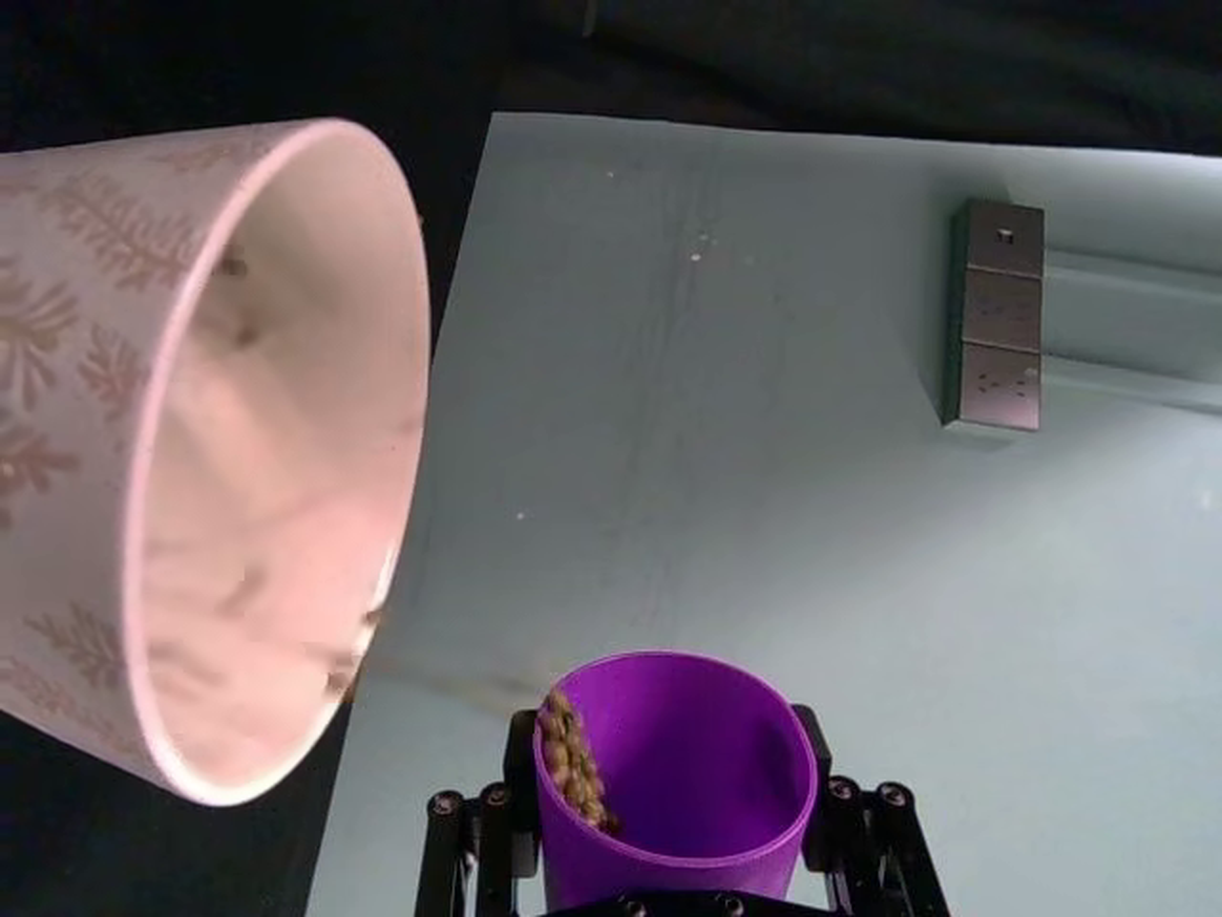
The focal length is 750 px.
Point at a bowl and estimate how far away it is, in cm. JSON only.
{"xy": [79, 249], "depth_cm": 10.3}
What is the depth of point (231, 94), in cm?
24.2
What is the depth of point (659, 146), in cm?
87.1
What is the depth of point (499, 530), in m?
0.767
